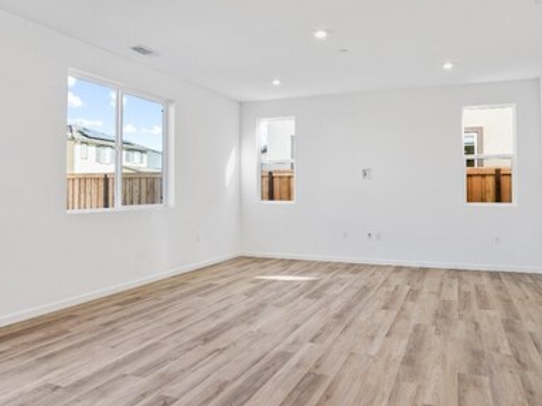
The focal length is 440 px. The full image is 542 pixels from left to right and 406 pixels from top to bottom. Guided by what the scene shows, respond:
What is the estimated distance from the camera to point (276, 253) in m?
7.37

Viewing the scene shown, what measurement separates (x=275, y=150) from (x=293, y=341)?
15.3 ft

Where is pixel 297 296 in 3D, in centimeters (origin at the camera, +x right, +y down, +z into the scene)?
(29, 99, 471)

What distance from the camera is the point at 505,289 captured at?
4.92m

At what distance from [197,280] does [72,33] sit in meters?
3.05

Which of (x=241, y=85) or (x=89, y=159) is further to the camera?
(x=241, y=85)

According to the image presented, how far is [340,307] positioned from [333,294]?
0.52 m

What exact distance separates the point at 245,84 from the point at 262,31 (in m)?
2.10

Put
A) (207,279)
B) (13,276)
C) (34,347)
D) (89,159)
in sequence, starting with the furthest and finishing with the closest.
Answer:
(207,279) > (89,159) > (13,276) > (34,347)

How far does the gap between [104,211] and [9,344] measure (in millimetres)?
1732

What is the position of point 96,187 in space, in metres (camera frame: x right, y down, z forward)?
(-1.85, -0.17, 4.76)

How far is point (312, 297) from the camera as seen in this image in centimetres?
465

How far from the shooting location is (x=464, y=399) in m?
2.35

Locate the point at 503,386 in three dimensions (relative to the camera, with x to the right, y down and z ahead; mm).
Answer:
(1322, 1045, 2491)

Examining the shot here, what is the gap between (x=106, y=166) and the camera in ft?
16.0

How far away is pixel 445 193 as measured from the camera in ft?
20.6

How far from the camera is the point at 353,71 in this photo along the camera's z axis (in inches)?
216

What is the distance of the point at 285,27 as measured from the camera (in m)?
4.00

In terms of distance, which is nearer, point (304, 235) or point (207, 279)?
point (207, 279)

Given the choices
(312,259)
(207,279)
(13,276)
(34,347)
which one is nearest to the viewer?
(34,347)

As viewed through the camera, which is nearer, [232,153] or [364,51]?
[364,51]

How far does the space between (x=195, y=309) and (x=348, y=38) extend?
9.83ft

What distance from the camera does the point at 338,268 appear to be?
21.0ft
